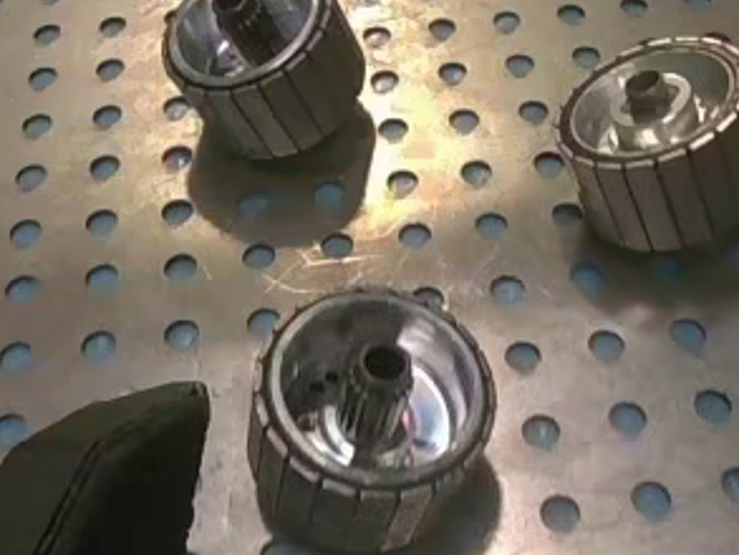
> what is distance between the spot at pixel x=238, y=253 and the spot at pixel x=66, y=177
a: 0.093 m b: 0.046 m
b
> Seen from the camera, which is farther off, the spot at pixel x=488, y=162 or the spot at pixel x=732, y=467?
a: the spot at pixel x=732, y=467 b: the spot at pixel x=488, y=162
b
> What's the 3D distance the spot at pixel x=488, y=162 to the spot at pixel x=397, y=92?
a: 0.029 m b: 0.007 m c: 0.011 m d: 0.018 m
a
> Does the spot at pixel x=66, y=177 or the spot at pixel x=21, y=485 sit farther from the camera?
a: the spot at pixel x=66, y=177 b: the spot at pixel x=21, y=485
a
> depth of the spot at pixel x=397, y=92
a: 0.067 m b: 0.036 m c: 0.225 m d: 0.123 m
c
> Give the depth of the spot at pixel x=238, y=253 relative to the camera.
a: 0.200 m b: 0.045 m c: 0.021 m d: 0.095 m
a
